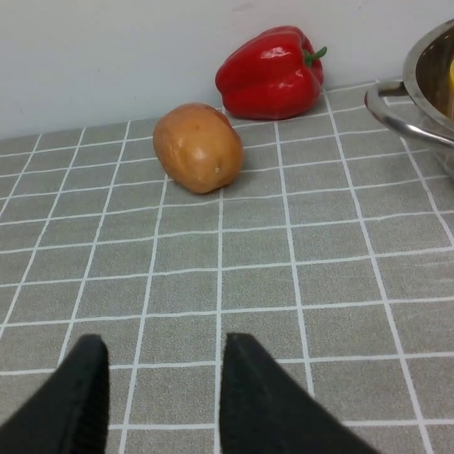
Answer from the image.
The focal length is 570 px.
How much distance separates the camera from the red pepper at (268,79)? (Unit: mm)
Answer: 476 mm
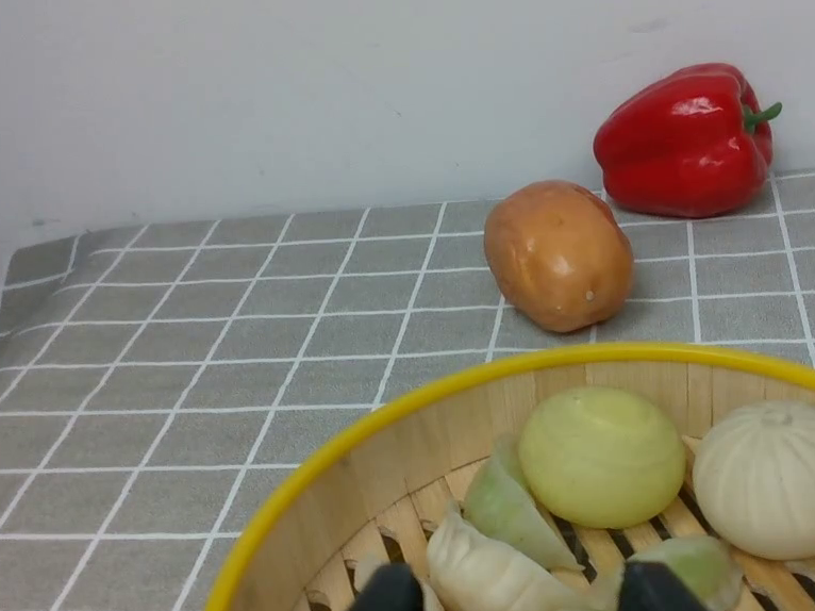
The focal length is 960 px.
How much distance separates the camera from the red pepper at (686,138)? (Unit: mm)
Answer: 476 mm
